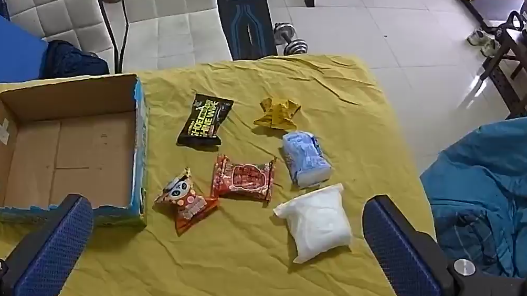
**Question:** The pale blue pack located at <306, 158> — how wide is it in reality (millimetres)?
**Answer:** 70mm.

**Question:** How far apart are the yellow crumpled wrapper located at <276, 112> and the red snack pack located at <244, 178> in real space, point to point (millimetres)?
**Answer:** 148mm.

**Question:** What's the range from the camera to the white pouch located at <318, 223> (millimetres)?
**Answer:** 497mm.

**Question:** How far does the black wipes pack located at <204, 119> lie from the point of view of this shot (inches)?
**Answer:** 25.1in.

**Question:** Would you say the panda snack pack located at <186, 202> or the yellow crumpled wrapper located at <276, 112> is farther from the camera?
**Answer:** The yellow crumpled wrapper.

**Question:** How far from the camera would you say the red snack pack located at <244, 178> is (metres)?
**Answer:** 0.570m.

